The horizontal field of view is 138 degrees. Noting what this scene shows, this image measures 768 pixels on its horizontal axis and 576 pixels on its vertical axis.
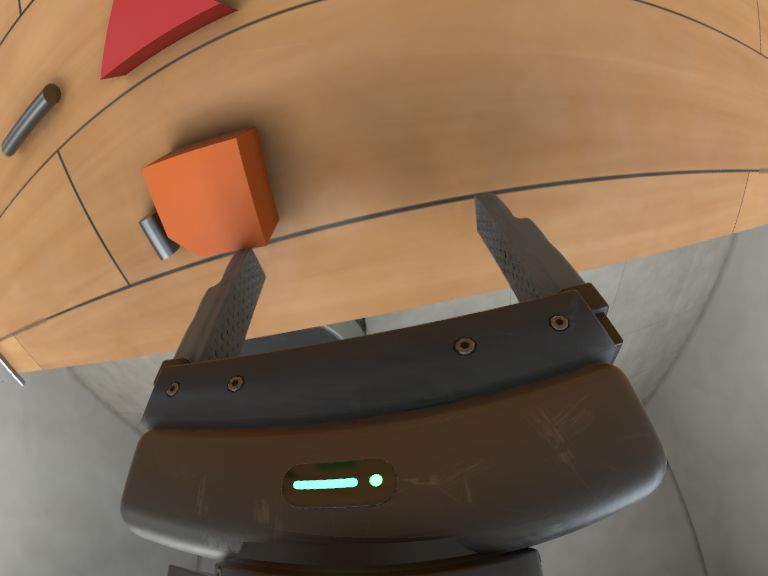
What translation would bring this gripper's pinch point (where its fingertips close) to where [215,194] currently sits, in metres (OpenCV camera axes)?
(-0.068, -0.019, -0.021)

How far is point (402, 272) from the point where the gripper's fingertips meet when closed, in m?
0.057

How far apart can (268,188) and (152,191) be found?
6.2 centimetres

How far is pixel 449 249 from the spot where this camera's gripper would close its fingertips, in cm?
6.5

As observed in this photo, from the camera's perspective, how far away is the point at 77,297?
0.636 feet

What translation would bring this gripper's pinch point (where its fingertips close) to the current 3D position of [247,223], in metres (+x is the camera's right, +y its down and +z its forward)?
(-0.055, -0.006, -0.010)

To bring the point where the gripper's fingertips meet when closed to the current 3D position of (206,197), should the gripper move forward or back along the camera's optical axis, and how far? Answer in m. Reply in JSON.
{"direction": "back", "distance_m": 0.020}

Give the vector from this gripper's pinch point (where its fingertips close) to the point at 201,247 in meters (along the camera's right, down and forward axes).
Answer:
(-0.085, 0.004, -0.004)

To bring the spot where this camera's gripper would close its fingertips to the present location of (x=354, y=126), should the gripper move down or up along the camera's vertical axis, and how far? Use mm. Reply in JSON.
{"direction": "up", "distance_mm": 55}

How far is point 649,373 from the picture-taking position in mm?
1839

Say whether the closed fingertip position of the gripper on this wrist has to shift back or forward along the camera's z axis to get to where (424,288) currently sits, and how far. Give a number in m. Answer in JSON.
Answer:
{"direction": "forward", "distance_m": 0.059}

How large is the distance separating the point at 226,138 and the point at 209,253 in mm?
60

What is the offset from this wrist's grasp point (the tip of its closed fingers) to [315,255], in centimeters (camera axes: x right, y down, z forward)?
(-3.1, 0.5, 3.9)

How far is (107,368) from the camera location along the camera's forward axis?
1.427m

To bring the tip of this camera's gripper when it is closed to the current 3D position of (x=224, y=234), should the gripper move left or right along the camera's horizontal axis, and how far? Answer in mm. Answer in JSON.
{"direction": "left", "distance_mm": 69}

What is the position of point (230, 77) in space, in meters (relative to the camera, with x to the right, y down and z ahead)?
(-0.076, -0.104, 0.121)

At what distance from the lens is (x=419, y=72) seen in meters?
0.128

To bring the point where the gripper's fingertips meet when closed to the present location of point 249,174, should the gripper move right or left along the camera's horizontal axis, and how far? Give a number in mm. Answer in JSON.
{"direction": "left", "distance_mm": 51}

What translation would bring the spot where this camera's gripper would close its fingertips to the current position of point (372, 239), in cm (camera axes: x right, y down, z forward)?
(0.3, -0.4, 3.4)

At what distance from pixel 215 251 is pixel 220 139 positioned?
57 millimetres
